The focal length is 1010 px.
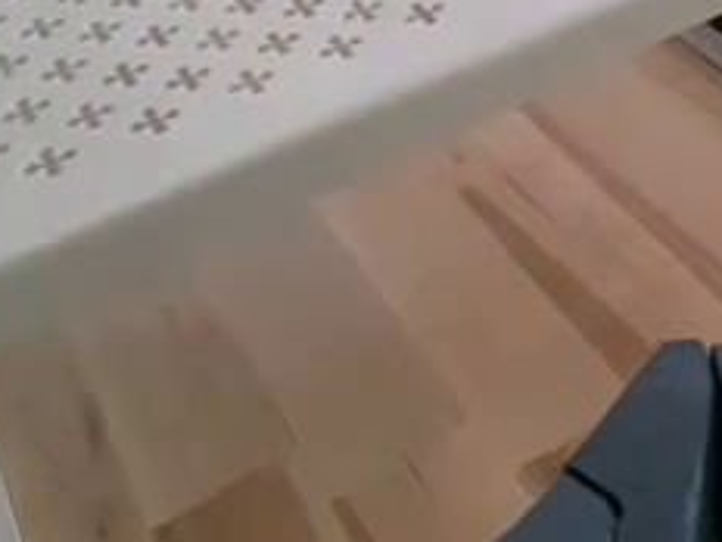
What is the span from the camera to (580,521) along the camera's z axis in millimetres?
66

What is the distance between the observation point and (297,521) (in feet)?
0.972

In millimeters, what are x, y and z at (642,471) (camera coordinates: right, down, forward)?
(20, 15, 72)

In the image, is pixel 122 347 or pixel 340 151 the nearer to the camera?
pixel 340 151

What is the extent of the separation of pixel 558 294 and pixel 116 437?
0.141 meters

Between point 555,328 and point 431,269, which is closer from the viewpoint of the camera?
point 555,328

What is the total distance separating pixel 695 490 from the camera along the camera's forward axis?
0.224 ft

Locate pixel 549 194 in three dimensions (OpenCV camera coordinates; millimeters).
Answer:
(69, -28, 363)

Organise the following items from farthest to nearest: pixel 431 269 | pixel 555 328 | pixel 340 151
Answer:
pixel 431 269, pixel 555 328, pixel 340 151

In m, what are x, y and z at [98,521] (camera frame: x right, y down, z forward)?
(-0.070, 0.069, 0.311)

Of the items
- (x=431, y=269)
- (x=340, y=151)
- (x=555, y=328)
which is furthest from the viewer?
(x=431, y=269)

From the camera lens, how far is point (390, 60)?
0.571ft

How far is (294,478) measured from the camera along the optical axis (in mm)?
306

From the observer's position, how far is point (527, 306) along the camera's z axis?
1.082ft

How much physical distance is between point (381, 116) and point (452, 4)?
0.096 feet

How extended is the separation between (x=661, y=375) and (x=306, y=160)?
0.293 feet

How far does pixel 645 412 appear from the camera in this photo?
83mm

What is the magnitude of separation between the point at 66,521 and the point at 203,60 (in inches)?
6.90

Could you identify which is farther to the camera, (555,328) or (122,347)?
(122,347)

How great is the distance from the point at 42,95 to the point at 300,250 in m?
0.191

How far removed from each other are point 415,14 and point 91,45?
5.7 centimetres

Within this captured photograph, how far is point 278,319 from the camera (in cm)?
35.1

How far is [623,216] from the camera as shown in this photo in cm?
34.8
